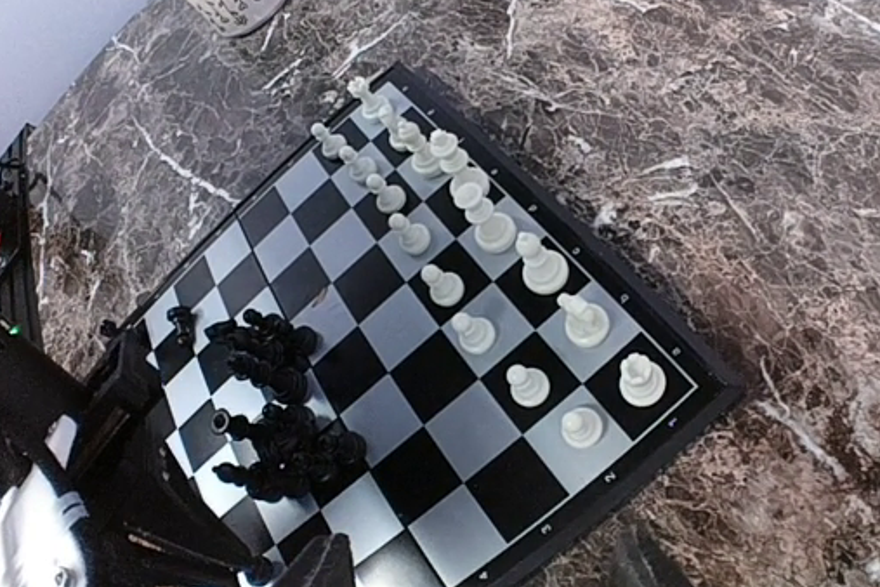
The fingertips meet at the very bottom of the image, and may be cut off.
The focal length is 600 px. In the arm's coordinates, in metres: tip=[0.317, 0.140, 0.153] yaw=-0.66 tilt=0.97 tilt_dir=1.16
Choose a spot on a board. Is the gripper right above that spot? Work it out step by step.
Board: at (469, 492)
Spot straight below the gripper: (606, 551)
Offset right in the image ≈ -0.052 m
Offset up in the image ≈ 0.027 m
Image right, in the arm's axes = (cos(yaw), sin(yaw)) = (cos(-0.66), sin(-0.66)) = (0.790, -0.613)
Image up, in the arm's axes = (-sin(yaw), cos(yaw)) = (0.613, 0.790)
Move = offset right × image right + offset up × image up = -0.052 × (0.790, -0.613) + 0.027 × (0.613, 0.790) = (-0.025, 0.053) m
Target = tip + move = (0.317, 0.140) + (-0.025, 0.053) = (0.292, 0.193) m
Distance to move = √((-0.025)² + 0.053²) = 0.059 m
Lined up (within 0.02 m)? 0.059 ≥ 0.02, so no
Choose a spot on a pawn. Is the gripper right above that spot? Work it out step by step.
Pawn: at (415, 237)
Spot straight below the gripper: (606, 551)
Offset right in the image ≈ -0.077 m
Offset up in the image ≈ 0.145 m
Image right, in the arm's axes = (cos(yaw), sin(yaw)) = (cos(-0.66), sin(-0.66)) = (0.790, -0.613)
Image up, in the arm's axes = (-sin(yaw), cos(yaw)) = (0.613, 0.790)
Move = offset right × image right + offset up × image up = -0.077 × (0.790, -0.613) + 0.145 × (0.613, 0.790) = (0.028, 0.162) m
Target = tip + move = (0.317, 0.140) + (0.028, 0.162) = (0.345, 0.302) m
Distance to move = √(0.028² + 0.162²) = 0.164 m
Lined up (within 0.02 m)? 0.164 ≥ 0.02, so no
